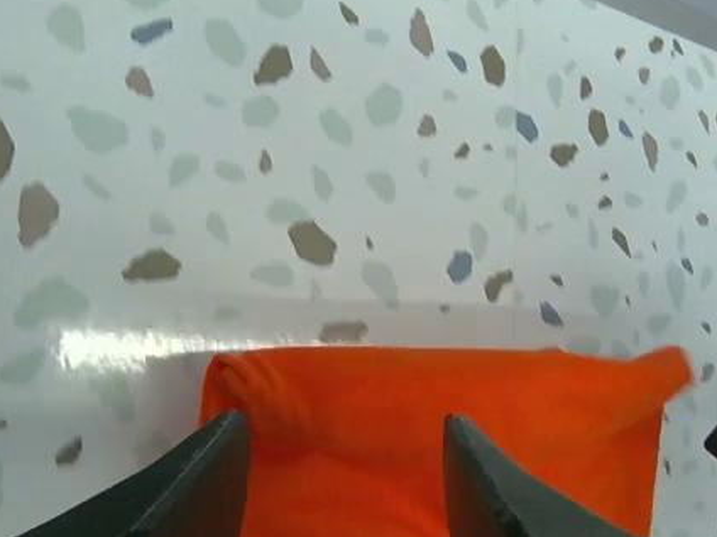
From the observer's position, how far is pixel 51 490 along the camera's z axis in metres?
0.21

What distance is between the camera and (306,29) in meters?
0.27

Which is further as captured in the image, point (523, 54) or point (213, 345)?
point (523, 54)

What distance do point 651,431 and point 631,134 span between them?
15.8 centimetres

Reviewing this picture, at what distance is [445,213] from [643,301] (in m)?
0.13

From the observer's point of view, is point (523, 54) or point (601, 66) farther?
point (601, 66)

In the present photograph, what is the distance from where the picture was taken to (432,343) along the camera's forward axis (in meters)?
0.28

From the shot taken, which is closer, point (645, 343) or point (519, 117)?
point (519, 117)

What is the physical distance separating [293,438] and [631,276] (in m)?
0.21

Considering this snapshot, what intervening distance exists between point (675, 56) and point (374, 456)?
11.65 inches

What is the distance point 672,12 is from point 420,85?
0.19 metres

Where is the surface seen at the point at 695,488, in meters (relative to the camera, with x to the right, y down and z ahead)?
(0.186, 0.122, 0.348)

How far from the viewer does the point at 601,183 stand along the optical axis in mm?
340

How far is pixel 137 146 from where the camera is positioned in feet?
0.77

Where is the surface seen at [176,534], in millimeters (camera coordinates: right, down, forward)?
(-25, 37, 89)

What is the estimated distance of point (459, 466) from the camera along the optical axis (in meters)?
0.12

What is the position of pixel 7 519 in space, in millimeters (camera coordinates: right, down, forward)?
(-109, 78, 202)

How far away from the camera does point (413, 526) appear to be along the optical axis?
0.826 feet

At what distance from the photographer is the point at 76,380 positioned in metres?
0.22

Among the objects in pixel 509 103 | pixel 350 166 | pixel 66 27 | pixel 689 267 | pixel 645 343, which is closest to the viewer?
pixel 66 27

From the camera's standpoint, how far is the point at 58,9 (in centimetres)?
23.0

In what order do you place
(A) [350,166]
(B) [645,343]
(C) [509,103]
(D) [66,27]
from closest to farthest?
1. (D) [66,27]
2. (A) [350,166]
3. (C) [509,103]
4. (B) [645,343]

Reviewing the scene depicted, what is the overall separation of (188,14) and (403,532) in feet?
0.69
